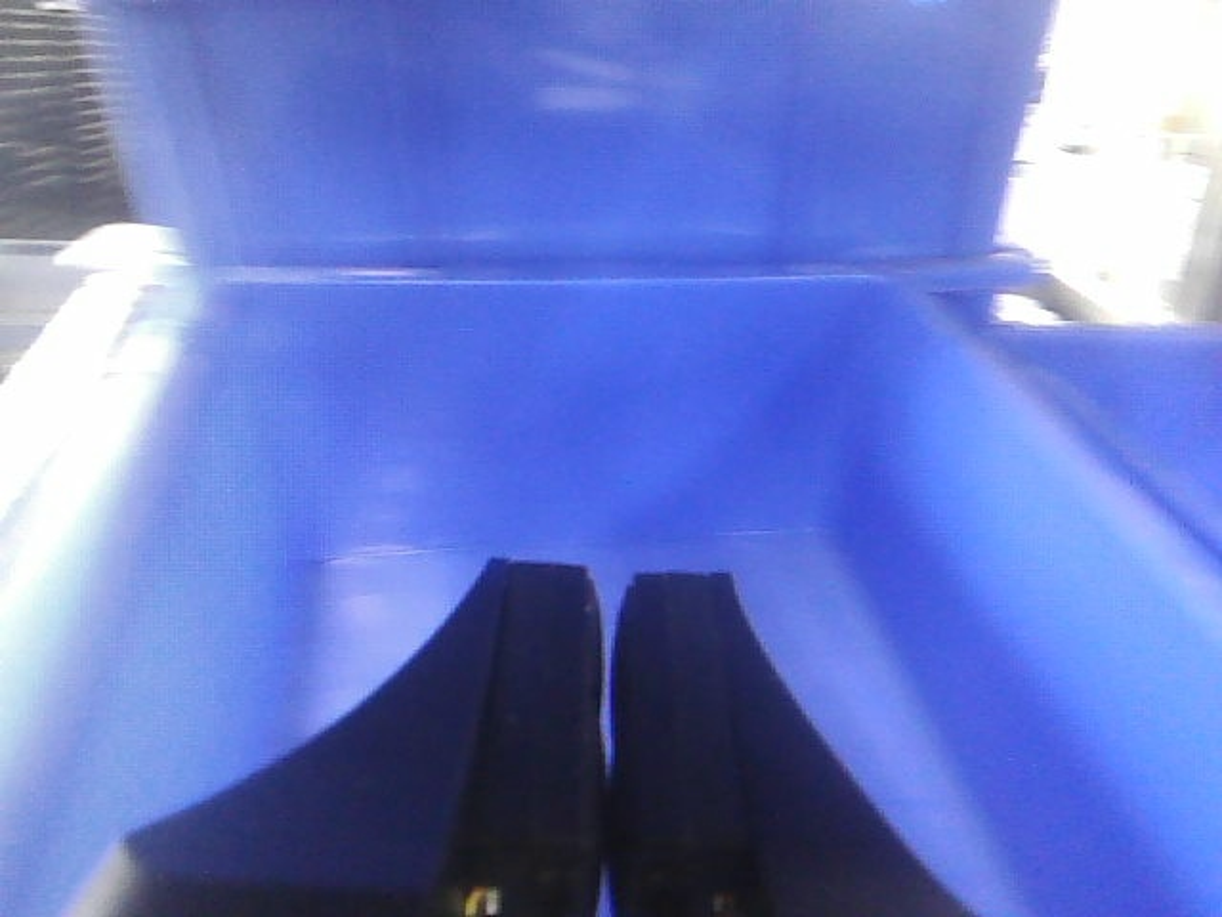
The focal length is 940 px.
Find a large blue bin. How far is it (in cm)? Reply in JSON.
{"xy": [545, 291], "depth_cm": 45.0}
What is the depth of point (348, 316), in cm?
44.3
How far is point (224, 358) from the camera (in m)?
0.411
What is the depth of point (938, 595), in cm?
41.3
